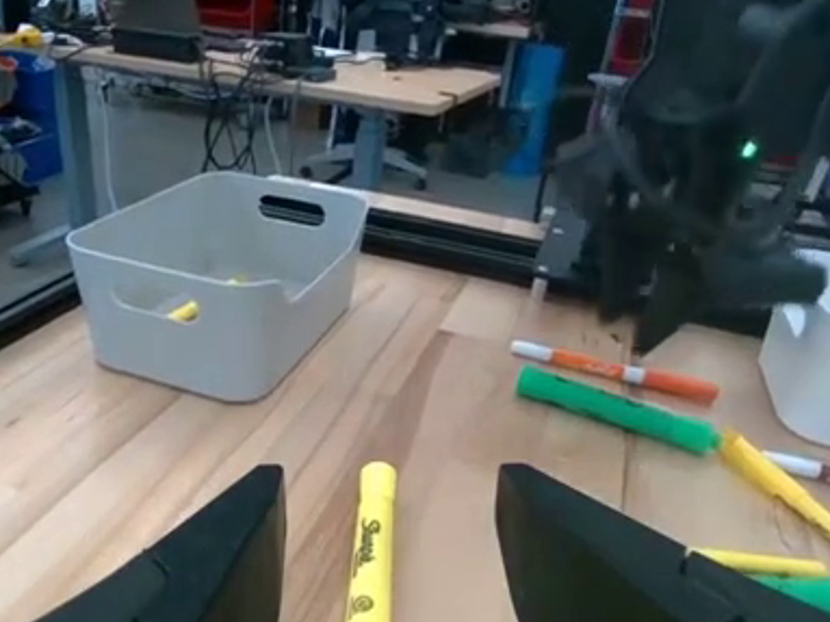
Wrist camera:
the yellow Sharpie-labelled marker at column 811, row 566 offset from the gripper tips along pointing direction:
181 millimetres
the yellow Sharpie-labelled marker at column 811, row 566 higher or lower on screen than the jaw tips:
lower
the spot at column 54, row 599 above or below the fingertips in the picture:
below
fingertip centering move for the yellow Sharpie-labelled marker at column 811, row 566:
right: 214 millimetres and down: 139 millimetres
